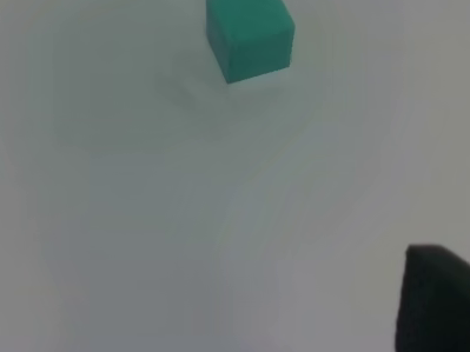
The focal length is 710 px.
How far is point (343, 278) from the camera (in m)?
0.351
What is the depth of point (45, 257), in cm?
35.7
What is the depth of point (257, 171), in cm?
38.5
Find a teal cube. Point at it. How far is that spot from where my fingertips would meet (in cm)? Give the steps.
Where the fingertips would meet: pixel (191, 269), depth ≈ 12.4 cm
Teal cube: pixel (250, 22), depth ≈ 39.3 cm
Ahead = object depth − fingertip depth = 39.3 − 12.4 = 26.9 cm
Right of the fingertips ≈ 4.0 cm
Down from the fingertips ≈ -7.0 cm
Straight-line distance = √(ahead² + right² + down²) = √(26.9² + 4.0² + (-7.0)²) = 28.1 cm
